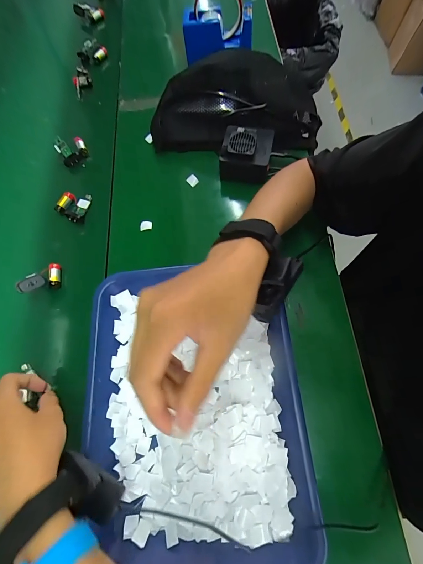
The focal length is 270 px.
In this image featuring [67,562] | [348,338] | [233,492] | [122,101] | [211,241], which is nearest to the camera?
[67,562]

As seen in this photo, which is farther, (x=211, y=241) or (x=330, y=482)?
(x=211, y=241)

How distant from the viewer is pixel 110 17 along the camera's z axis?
66.1 cm

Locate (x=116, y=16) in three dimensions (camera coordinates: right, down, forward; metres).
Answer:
(-0.235, -0.655, 0.655)

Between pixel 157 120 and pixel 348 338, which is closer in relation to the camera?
pixel 348 338

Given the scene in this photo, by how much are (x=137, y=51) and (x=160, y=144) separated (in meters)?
0.462

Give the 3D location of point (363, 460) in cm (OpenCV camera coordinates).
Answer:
(17.1, 20.1, 30.0)

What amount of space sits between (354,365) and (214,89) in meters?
0.475

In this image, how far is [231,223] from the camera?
249mm

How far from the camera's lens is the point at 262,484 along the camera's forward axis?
0.940 feet

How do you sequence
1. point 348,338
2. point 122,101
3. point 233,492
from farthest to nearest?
point 122,101 > point 348,338 > point 233,492

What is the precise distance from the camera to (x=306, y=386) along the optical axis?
13.62 inches

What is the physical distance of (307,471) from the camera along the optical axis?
0.281m

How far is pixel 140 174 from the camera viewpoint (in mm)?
504

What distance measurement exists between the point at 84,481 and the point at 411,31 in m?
2.380

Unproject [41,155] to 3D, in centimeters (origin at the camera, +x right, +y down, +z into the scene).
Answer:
(-30.3, -22.6, 47.3)

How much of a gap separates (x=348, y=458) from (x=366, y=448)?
2.4cm

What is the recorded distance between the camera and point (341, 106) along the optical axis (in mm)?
1494

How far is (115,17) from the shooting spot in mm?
658

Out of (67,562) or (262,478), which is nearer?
(67,562)

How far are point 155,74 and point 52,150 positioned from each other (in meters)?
0.495

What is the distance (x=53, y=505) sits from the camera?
21.8 cm

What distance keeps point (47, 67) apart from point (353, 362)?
1160 millimetres
